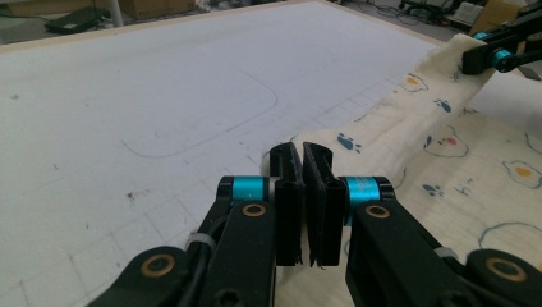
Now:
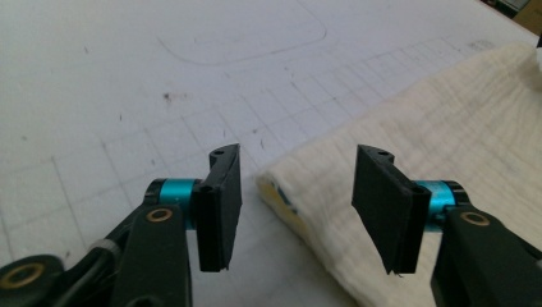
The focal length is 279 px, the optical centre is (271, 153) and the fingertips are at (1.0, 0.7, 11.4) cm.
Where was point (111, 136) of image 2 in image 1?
[78, 246]
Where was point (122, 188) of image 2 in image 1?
[88, 298]
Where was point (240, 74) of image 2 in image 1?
[199, 158]
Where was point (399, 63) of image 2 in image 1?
[348, 112]
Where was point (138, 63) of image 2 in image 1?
[103, 168]
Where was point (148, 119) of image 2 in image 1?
[113, 222]
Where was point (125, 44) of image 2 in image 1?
[92, 152]
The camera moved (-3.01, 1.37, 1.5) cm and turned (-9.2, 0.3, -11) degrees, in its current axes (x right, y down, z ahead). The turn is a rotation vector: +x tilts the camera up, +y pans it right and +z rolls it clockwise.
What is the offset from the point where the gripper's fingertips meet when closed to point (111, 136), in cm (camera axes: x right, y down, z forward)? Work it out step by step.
Match in image 1: (78, 246)
Lens distortion: small
With the camera's turn undone = (78, 246) rotated by (9.2, -0.3, 11) degrees = (72, 162)
Disparity in x = 72 - 111 = -39 px
Pixels from centre = 72 - 271 = -199 px
Depth = (focal length * move right - pixels from centre * move ahead) / disparity = (279 * (-3.01) - (-199) * 1.5) / (-39) = (-839.79 - (-298.5)) / (-39) = -541.29 / (-39) = 13.9 cm
Right of the camera = (x - centre x) * depth / focal length = (111 - 271) * 13.9 / 279 = -8.0 cm
Down from the camera = (y - centre y) * depth / focal length = (136 - 153) * 13.9 / 279 = -0.8 cm
Offset = (right, down, depth) - fingertips = (-8.0, -0.8, 13.9) - (1.0, 0.7, 11.4) = (-9.0, -1.5, 2.5) cm
Between the fingers? no
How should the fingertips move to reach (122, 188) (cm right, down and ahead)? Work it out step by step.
Match in image 1: (88, 298)
Lens distortion: small
With the camera's turn undone = (88, 298) rotated by (9.2, -0.3, 11) degrees = (77, 211)
Disparity in x = 77 - 122 = -45 px
Pixels from centre = 77 - 271 = -194 px
Depth = (focal length * move right - pixels from centre * move ahead) / disparity = (279 * (-3.01) - (-194) * 1.5) / (-45) = (-839.79 - (-291)) / (-45) = -548.79 / (-45) = 12.2 cm
Right of the camera = (x - centre x) * depth / focal length = (122 - 271) * 12.2 / 279 = -6.5 cm
Down from the camera = (y - centre y) * depth / focal length = (188 - 153) * 12.2 / 279 = 1.5 cm
Offset = (right, down, depth) - fingertips = (-6.5, 1.5, 12.2) - (1.0, 0.7, 11.4) = (-7.5, 0.8, 0.8) cm
Between the fingers? no
